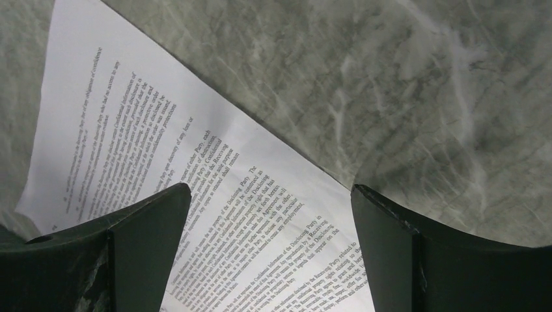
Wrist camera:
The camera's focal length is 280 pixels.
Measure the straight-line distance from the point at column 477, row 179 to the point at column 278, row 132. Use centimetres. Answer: They're about 9.9 centimetres apart.
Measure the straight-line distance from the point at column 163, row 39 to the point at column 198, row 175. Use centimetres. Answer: They're about 8.2 centimetres apart.
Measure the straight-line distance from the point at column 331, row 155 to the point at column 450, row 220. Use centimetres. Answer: They're about 6.9 centimetres apart.
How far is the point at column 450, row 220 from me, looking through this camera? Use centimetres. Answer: The point at column 450, row 220 sits about 14.3 centimetres away.
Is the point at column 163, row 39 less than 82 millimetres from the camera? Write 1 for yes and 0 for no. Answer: 0
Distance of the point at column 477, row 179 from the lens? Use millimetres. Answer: 132 millimetres, roughly.
